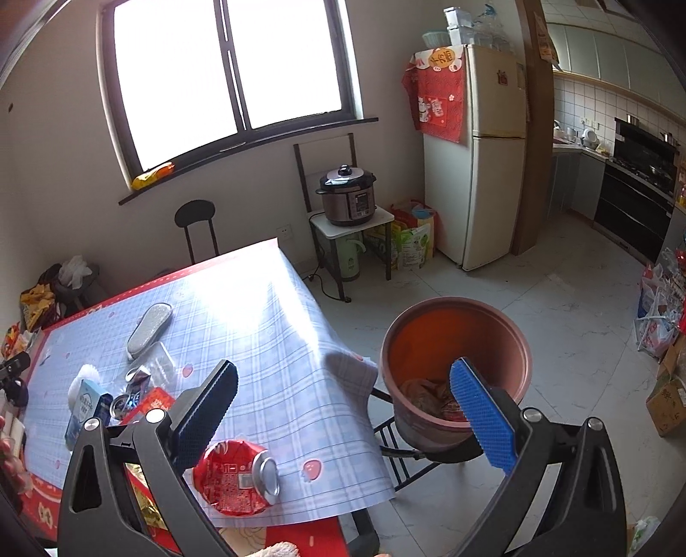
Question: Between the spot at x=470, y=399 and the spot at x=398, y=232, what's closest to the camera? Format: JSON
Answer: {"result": "spot at x=470, y=399"}

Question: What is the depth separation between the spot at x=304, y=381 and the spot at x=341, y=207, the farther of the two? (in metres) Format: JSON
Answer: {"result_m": 0.93}

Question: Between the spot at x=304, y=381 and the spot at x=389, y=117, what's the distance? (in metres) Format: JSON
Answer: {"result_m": 1.63}

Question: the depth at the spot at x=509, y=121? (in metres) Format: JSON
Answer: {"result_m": 1.01}

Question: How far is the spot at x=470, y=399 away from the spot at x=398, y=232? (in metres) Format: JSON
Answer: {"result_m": 1.50}

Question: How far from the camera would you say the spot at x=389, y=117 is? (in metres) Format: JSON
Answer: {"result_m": 1.40}

